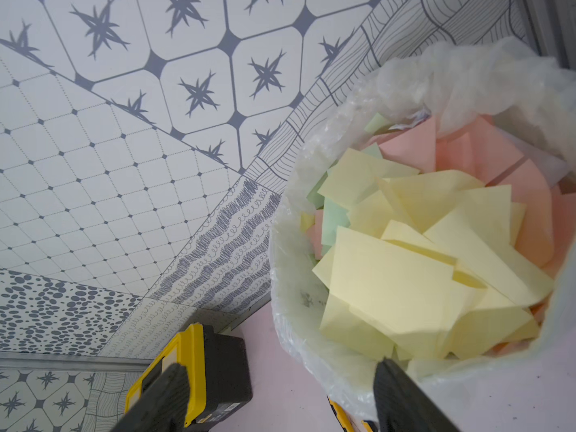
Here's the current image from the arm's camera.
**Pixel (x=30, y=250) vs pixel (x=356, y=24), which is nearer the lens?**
pixel (x=356, y=24)

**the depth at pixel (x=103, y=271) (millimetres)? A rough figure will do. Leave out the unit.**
543

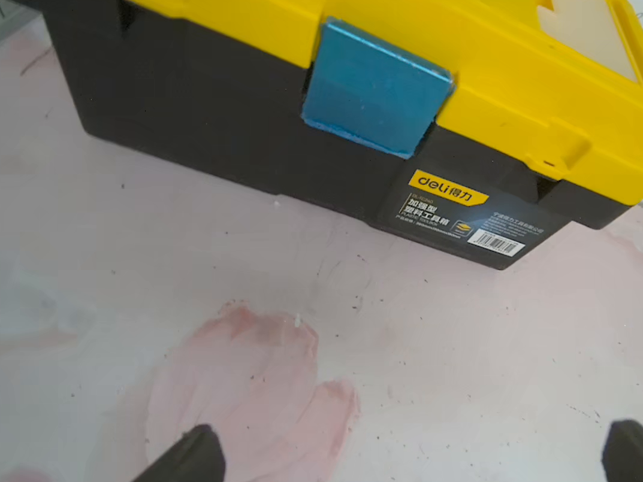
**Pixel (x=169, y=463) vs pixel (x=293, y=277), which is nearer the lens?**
pixel (x=169, y=463)

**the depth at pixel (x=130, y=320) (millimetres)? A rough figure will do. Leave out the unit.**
263

